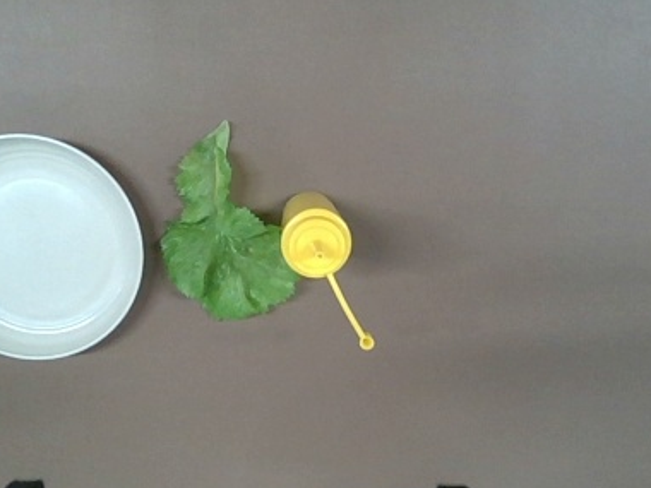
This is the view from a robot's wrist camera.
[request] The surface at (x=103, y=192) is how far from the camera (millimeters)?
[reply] 562 millimeters
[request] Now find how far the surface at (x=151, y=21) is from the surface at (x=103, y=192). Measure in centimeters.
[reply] 14.9 centimeters
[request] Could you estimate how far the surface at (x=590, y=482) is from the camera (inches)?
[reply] 25.4 inches
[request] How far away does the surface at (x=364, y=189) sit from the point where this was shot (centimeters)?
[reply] 58.4 centimeters
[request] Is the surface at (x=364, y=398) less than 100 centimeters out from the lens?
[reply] yes
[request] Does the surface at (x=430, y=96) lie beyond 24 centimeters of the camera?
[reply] yes
